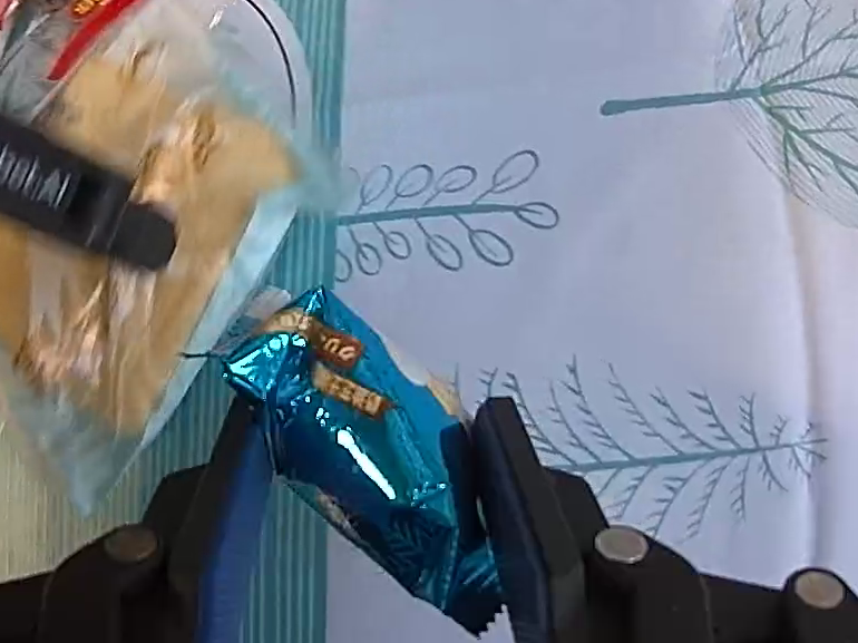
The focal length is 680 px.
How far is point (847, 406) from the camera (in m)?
0.159
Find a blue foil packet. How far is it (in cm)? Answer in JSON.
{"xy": [372, 442], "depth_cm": 10.5}
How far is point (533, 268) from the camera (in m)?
0.200
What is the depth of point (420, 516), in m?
0.101
